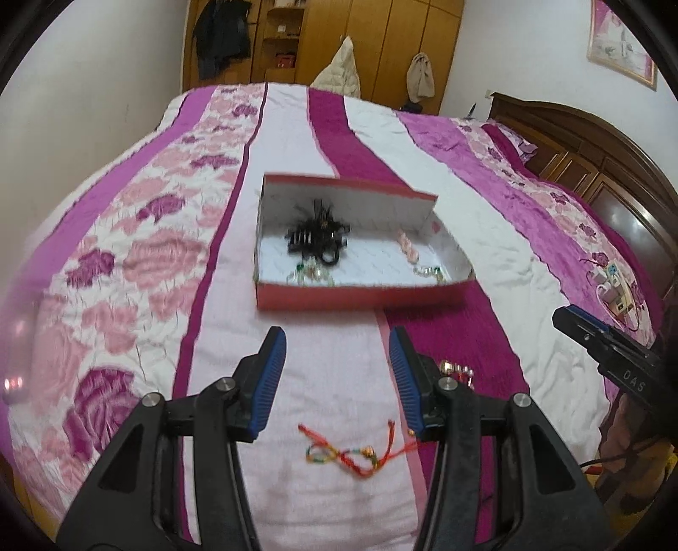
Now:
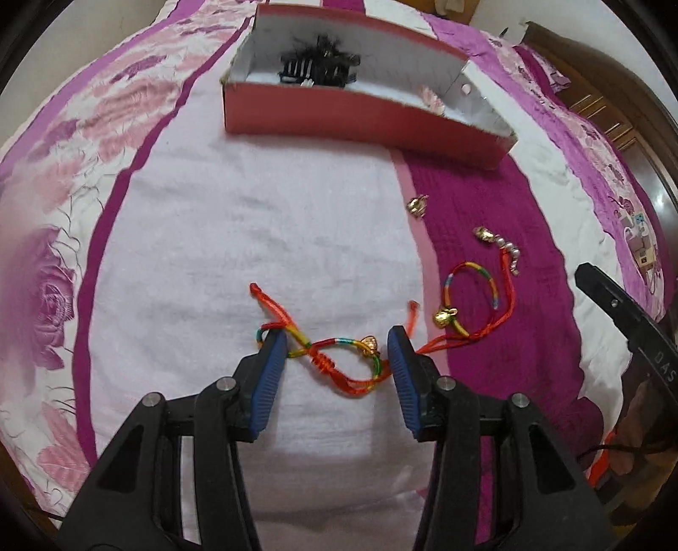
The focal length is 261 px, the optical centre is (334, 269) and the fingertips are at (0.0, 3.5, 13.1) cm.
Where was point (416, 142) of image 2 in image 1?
[396, 304]
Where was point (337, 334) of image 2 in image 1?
[351, 446]
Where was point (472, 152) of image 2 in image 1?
[439, 300]
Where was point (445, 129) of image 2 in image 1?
[417, 293]
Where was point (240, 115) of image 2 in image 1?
[269, 301]
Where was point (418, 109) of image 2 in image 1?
[396, 288]
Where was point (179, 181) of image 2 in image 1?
[232, 353]
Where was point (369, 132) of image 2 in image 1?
[361, 304]
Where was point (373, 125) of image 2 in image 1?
[363, 300]
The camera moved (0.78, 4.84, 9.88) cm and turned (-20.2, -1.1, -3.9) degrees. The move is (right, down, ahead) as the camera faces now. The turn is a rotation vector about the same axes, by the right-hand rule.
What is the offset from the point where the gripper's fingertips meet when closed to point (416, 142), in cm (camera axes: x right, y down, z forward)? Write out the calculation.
In image 1: (396, 304)
Lens distortion: too large to triangulate
Depth by eye ≈ 19.6 cm
Right of the camera ≈ 7.0 cm
Down from the camera ≈ -10.9 cm
Offset = (right, down, depth) - fingertips = (7.0, -10.9, 19.6) - (0.0, 3.5, 13.1) = (7.0, -14.4, 6.5) cm
Between the fingers? no
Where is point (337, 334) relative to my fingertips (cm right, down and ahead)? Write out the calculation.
In image 1: (351, 446)
Lens distortion: too large to triangulate
Depth by eye ≈ 12.6 cm
Right of the camera = (x - centre x) × depth / focal length = (337 - 334) × 12.6 / 261 = 0.1 cm
Down from the camera = (y - centre y) × depth / focal length = (334 - 269) × 12.6 / 261 = 3.1 cm
Offset = (right, down, depth) - fingertips = (0.1, 3.1, 12.6) - (0.0, 3.5, 13.1) = (0.1, -0.4, -0.5) cm
Between the fingers? yes
